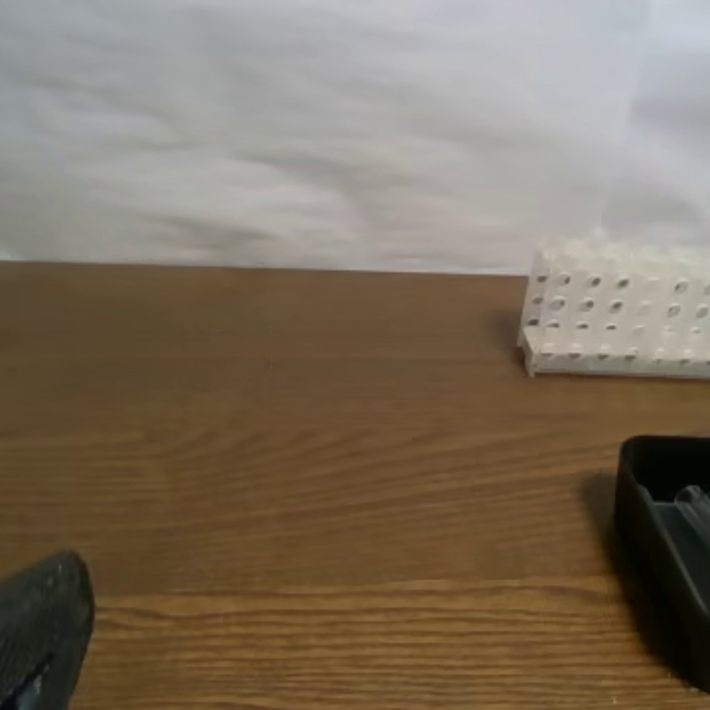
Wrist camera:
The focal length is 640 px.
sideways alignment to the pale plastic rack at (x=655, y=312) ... 18 cm to the right.
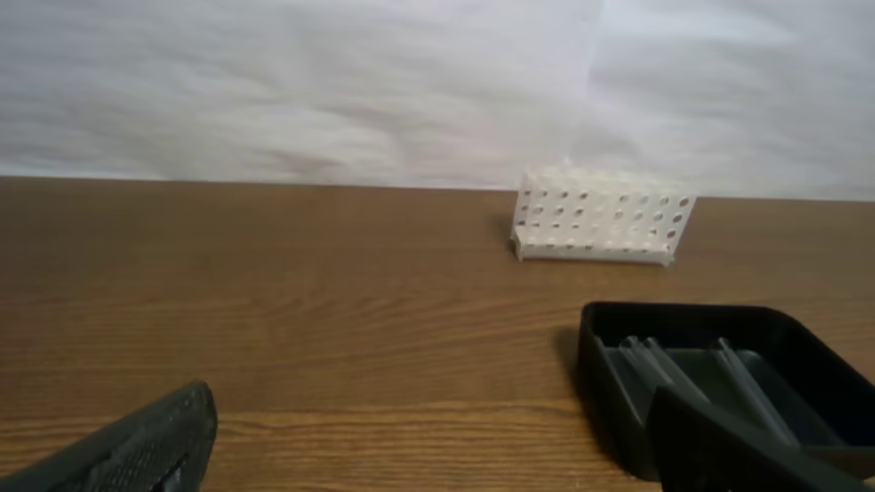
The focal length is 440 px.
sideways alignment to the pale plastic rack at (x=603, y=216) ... 18 cm to the right.
